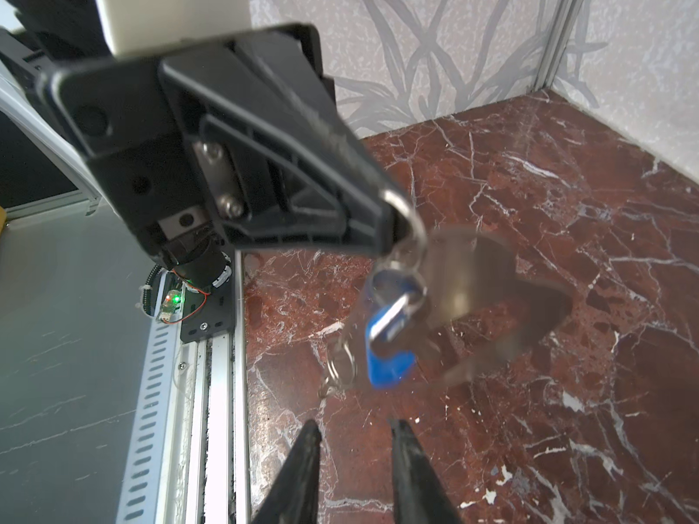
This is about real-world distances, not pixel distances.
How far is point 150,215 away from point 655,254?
552 millimetres

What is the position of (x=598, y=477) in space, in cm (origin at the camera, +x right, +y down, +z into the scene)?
(22.5, 18.2, 26.3)

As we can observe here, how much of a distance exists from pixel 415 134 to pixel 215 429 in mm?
590

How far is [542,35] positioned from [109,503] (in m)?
1.012

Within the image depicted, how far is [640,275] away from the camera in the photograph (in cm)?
37.1

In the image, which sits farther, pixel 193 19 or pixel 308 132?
pixel 193 19

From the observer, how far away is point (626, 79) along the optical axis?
0.542 m

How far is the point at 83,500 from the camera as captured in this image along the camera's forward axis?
0.994 ft

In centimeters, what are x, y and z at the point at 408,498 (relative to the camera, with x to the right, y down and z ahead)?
(1.4, 5.1, 6.7)

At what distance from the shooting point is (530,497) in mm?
261

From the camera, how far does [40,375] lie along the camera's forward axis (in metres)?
0.393

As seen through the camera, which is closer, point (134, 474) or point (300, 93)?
point (300, 93)

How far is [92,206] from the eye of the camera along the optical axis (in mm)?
603

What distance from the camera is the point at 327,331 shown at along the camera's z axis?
38.1 cm

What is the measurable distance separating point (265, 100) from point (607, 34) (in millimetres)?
778

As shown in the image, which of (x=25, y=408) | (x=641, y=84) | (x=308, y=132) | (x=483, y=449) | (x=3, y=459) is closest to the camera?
(x=308, y=132)

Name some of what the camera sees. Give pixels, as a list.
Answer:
- blue key (388, 370)

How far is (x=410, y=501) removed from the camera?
0.065 m
